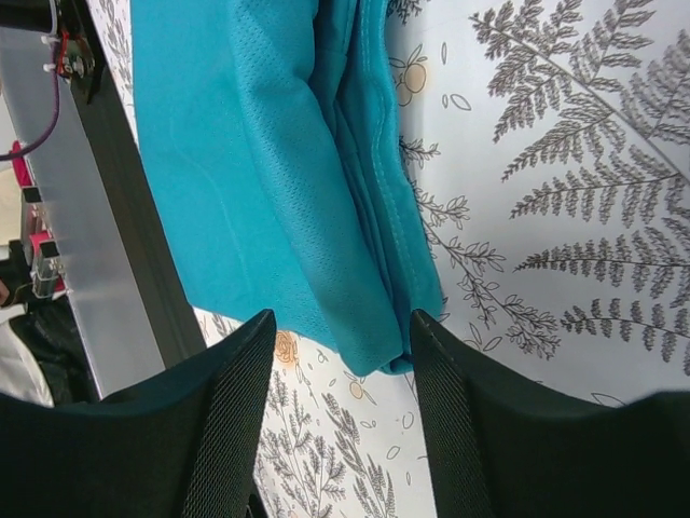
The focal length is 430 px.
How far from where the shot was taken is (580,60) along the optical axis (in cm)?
11.7

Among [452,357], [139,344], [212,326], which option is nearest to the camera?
[452,357]

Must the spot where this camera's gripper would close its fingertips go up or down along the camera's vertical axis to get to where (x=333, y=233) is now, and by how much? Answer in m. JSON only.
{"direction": "up", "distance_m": 0.030}

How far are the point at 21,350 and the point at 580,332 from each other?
3.804ft

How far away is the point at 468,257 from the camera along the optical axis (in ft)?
0.51

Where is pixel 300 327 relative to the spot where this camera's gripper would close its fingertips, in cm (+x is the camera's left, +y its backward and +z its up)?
(2.0, -5.3, -1.1)

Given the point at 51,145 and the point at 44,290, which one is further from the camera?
the point at 44,290

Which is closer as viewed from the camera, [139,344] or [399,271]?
[399,271]

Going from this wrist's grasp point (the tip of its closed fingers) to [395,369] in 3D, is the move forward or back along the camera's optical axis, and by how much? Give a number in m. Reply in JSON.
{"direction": "forward", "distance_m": 0.028}

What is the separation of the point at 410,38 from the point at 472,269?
3.43 inches

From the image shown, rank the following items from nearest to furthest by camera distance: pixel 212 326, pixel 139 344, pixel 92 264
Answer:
pixel 212 326 < pixel 139 344 < pixel 92 264

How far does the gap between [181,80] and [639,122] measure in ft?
0.66

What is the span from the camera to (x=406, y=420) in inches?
7.76

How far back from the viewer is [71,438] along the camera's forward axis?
1.75 inches

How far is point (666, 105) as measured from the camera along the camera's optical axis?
0.346 ft

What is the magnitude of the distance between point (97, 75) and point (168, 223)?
23.3cm

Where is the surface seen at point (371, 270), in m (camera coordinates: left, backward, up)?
(-0.010, -0.164, -0.003)

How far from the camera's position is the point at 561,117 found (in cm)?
12.3

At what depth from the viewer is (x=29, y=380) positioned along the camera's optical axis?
37.33 inches

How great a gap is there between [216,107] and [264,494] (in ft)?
0.94

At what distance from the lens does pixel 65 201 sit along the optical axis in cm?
62.9

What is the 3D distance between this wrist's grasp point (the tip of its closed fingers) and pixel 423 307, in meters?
0.04

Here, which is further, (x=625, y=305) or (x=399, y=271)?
(x=399, y=271)

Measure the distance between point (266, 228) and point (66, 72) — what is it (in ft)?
1.32

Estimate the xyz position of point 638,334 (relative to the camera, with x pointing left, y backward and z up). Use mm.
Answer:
(-84, -120, -20)

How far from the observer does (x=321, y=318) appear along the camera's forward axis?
18.5 centimetres

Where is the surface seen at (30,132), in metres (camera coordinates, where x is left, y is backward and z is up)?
(0.536, -0.713, 0.224)
